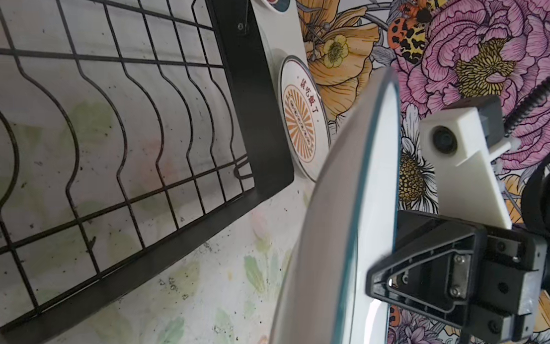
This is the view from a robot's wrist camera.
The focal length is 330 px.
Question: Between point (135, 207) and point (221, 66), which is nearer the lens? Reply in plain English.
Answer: Point (135, 207), it seems.

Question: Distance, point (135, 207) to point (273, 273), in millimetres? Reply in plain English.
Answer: It comes to 217 millimetres.

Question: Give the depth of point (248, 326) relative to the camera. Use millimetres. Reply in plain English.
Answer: Somewhere near 348 millimetres.

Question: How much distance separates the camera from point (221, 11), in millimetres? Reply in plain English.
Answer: About 353 millimetres.

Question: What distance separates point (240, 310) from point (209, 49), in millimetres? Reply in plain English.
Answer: Just about 258 millimetres.

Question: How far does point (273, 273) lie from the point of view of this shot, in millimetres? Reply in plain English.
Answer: That's 415 millimetres.

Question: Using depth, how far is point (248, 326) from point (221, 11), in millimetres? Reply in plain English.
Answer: Roughly 307 millimetres in a straight line.

